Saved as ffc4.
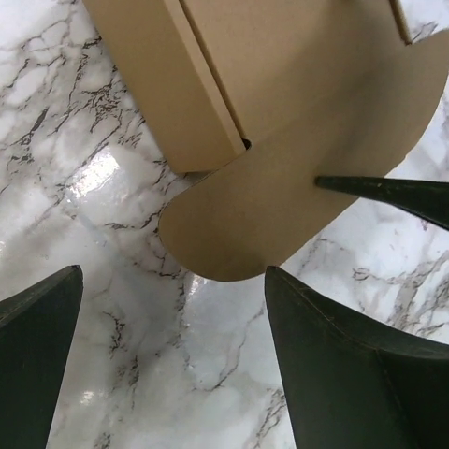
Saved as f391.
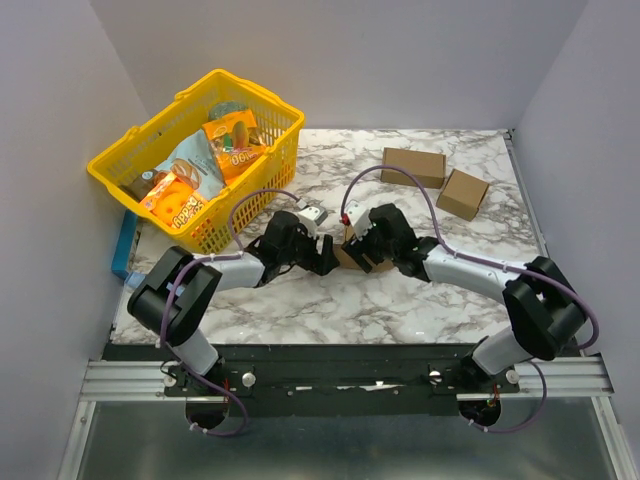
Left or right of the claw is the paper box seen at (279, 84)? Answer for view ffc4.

right

